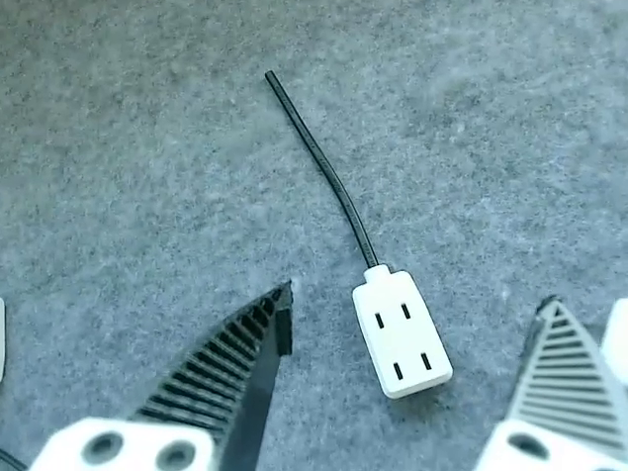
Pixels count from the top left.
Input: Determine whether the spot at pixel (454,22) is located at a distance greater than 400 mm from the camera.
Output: no
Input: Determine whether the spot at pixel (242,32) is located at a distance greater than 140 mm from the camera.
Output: yes
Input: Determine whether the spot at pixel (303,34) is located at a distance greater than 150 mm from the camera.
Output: yes
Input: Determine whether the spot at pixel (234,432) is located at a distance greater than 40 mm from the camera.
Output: yes
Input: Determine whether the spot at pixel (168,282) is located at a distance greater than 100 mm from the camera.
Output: yes
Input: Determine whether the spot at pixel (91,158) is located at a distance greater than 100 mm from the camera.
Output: yes
